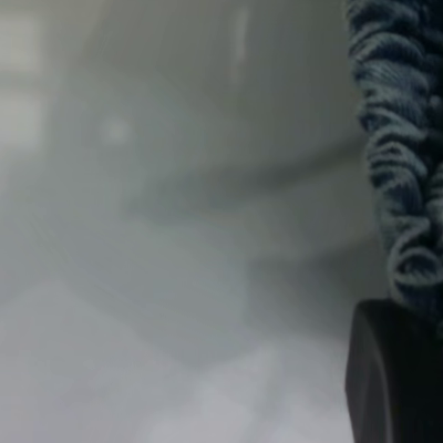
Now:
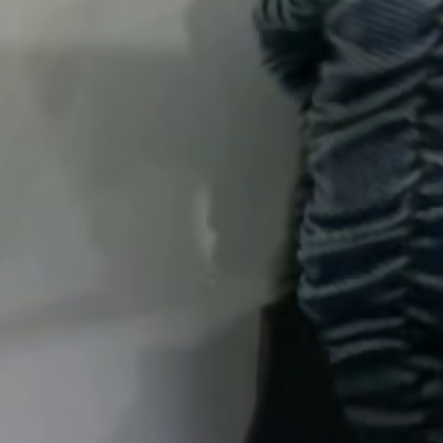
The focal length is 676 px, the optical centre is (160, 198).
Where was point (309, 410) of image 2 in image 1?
on the gripper
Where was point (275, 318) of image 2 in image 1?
on the gripper
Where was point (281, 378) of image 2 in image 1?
on the gripper
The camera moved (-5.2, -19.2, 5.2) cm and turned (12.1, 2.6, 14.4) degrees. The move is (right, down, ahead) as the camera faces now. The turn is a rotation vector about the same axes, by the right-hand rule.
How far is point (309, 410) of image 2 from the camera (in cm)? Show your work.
Match in image 1: it moves with the camera, so can't triangulate
Depth ≈ 9.1 cm
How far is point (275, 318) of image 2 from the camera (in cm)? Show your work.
Match in image 1: it moves with the camera, so can't triangulate
Depth ≈ 11.8 cm
